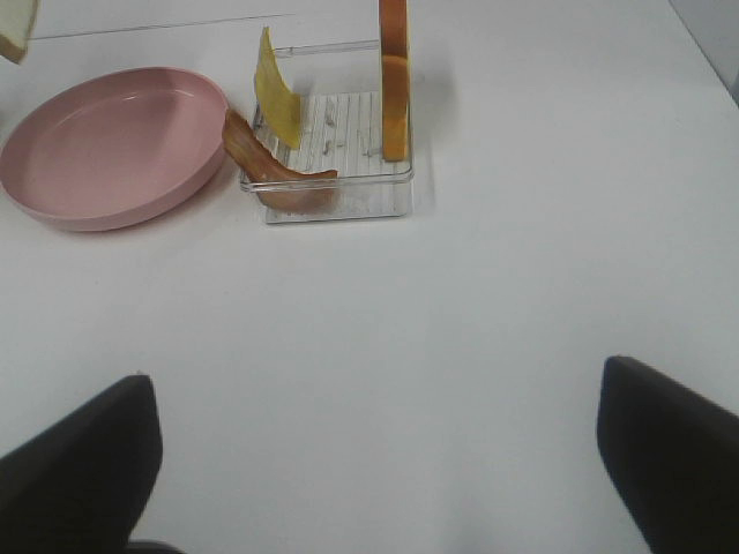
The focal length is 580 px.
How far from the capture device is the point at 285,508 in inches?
13.03

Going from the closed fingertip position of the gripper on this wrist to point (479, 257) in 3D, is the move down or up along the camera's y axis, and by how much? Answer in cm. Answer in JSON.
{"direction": "up", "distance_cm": 3.0}

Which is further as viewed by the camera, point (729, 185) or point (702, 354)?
point (729, 185)

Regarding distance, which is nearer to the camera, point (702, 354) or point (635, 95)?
point (702, 354)

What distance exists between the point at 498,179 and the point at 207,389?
0.28m

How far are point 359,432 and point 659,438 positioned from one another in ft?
0.90

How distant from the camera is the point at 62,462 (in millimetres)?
86

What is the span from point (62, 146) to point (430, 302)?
0.39 meters

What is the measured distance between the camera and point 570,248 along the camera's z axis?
1.402 ft

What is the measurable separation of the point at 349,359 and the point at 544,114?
296 millimetres

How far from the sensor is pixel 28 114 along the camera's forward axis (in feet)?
1.80

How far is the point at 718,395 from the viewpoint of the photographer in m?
0.35

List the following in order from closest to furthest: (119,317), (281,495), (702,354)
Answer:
(281,495), (702,354), (119,317)

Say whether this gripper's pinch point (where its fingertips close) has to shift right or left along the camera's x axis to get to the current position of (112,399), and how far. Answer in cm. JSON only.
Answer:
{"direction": "left", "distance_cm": 4.6}

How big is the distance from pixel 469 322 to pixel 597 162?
19.2 centimetres

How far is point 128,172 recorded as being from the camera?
0.52 meters

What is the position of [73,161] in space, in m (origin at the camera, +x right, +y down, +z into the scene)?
(-0.274, -0.088, 0.538)

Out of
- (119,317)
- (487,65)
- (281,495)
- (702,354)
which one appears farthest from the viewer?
(487,65)

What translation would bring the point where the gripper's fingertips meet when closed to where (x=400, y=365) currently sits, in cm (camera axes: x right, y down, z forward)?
(2.0, 4.1, 26.0)

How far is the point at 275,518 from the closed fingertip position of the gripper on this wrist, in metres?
0.24

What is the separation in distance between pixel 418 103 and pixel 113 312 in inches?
12.87

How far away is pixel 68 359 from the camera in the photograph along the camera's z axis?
16.15 inches

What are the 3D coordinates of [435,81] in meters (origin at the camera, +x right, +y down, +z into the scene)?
(0.066, -0.173, 0.575)

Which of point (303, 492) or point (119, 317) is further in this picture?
point (119, 317)

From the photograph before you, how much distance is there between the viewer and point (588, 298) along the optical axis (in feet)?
1.31

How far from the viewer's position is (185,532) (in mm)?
328

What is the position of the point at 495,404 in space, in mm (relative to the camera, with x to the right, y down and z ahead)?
(78, 92, 357)
